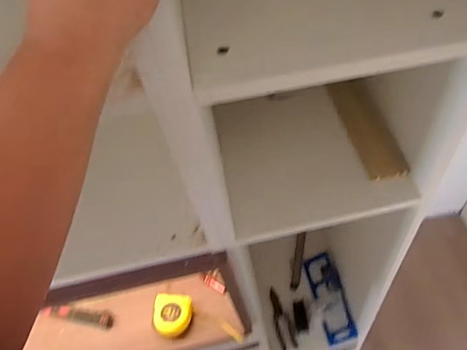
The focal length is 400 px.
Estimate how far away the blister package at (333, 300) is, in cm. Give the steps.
Edge pixels: (316, 254), (345, 346)
True size ≈ 31.9 cm
Size in pixels = √((345 - 316)² + (346 - 254)²) = 96 px
Distance = focal length · true size / size in pixels = 400 · 31.9 / 96 = 132.9 cm
